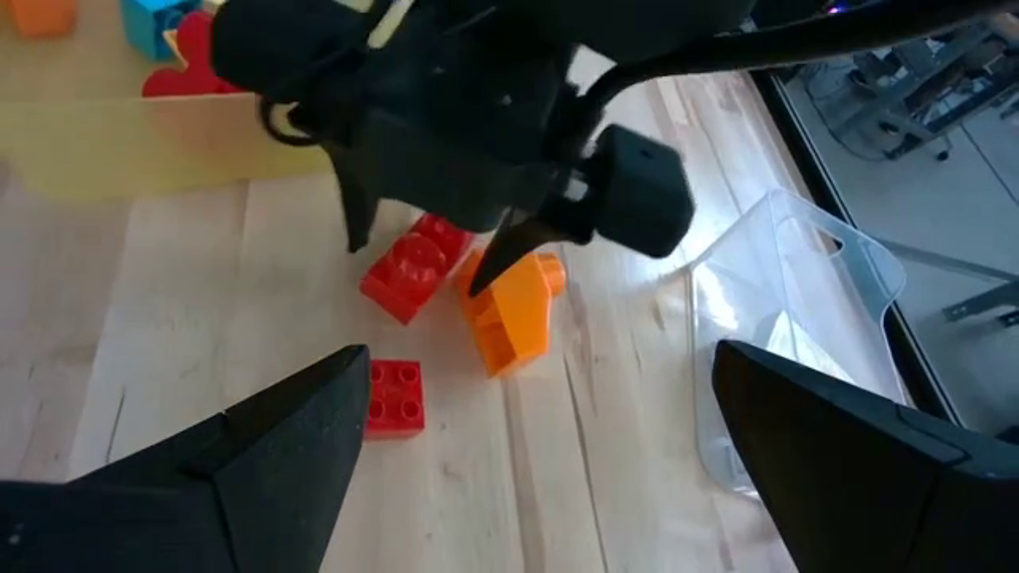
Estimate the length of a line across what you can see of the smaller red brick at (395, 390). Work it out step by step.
Actual size ≈ 3.3 cm
Edges: (395, 360), (395, 436)
Apparent size = 436 - 360 = 76 px
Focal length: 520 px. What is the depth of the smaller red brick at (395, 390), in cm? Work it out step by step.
Depth = focal length * actual size / apparent size = 520 * 3.3 / 76 = 22.6 cm
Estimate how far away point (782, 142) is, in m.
0.586
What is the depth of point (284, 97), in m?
0.183
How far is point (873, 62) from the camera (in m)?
3.131
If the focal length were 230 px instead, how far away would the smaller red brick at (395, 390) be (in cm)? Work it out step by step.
Depth = focal length * actual size / apparent size = 230 * 3.3 / 76 = 10.0 cm
